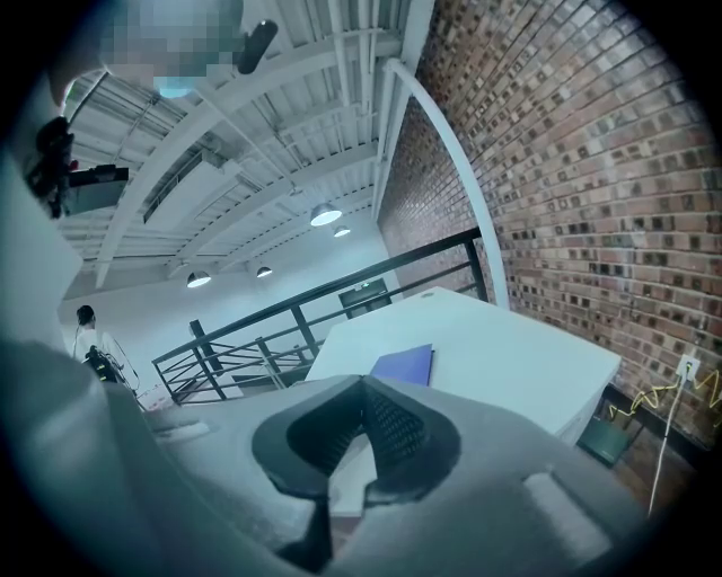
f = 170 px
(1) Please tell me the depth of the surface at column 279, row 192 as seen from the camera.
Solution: 2.536 m.
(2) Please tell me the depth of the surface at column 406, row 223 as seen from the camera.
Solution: 2.970 m.
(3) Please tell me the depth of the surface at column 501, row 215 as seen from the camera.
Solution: 0.903 m.
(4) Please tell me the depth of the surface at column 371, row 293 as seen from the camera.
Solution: 5.759 m.
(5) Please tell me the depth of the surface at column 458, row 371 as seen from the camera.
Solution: 0.284 m.
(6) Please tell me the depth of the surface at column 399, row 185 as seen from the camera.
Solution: 2.456 m.
